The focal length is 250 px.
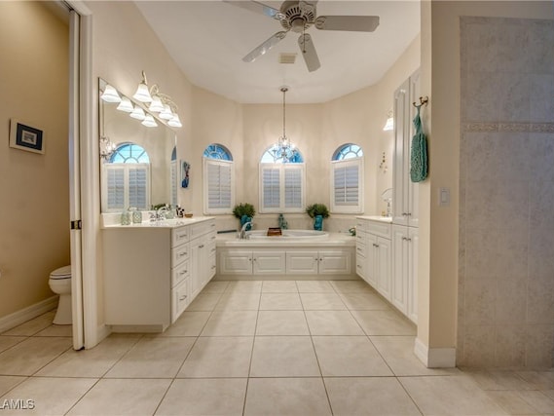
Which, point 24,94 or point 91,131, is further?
point 24,94

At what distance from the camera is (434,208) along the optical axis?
164 centimetres

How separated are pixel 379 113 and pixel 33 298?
4.82 metres

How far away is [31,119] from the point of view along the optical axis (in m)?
2.45

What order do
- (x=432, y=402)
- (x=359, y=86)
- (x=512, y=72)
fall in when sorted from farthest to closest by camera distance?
(x=359, y=86), (x=512, y=72), (x=432, y=402)

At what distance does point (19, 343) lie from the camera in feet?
6.40

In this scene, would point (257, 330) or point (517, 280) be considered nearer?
point (517, 280)

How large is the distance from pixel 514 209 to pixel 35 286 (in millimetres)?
4125

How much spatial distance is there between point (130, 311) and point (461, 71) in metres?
2.98

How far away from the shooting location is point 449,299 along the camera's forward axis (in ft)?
5.46

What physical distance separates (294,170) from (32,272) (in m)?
3.77

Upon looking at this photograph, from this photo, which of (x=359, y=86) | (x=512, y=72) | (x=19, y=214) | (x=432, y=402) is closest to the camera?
(x=432, y=402)

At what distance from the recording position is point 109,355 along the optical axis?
1.80 m

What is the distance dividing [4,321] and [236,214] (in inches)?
117

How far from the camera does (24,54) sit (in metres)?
2.36

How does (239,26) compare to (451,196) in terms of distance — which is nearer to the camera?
(451,196)

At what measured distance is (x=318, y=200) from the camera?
470 cm

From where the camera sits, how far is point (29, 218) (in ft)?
8.10

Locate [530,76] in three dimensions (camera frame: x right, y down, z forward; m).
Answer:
(1.67, -0.87, 1.64)

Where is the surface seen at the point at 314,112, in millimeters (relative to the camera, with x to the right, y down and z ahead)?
(710, -1784, 4655)

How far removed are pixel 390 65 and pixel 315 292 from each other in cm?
321

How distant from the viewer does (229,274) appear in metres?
3.54

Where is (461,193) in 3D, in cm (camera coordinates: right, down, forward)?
(122, -10, 164)
